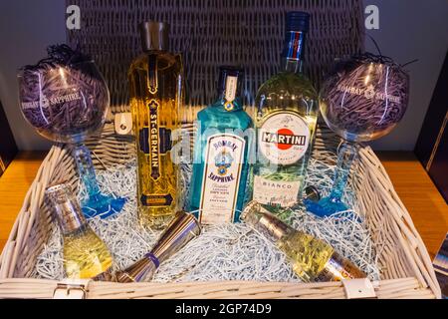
I'm curious how long the blue bombay sapphire gin bottle at (222, 155) is.
Answer: Around 0.219 meters.
Would a 0.046 meters slot accommodate the balloon gin glass at (70, 113) widthwise? Reply YES or NO.
Answer: NO.
will need to grip the blue bombay sapphire gin bottle at (222, 155), how wide is it
Answer: Around 0.076 meters.
what length is the metal basket latch at (71, 289)
Answer: Around 0.039 meters.
Say which is more distant from the camera: the balloon gin glass at (70, 113) or the metal basket latch at (71, 289).
Answer: The balloon gin glass.
Determine the length of the balloon gin glass at (70, 113).
Answer: Around 0.232 meters.
Please compute the straight-line distance between the metal basket latch at (71, 289) and the balloon gin glass at (70, 113).
Answer: Around 0.242 meters.
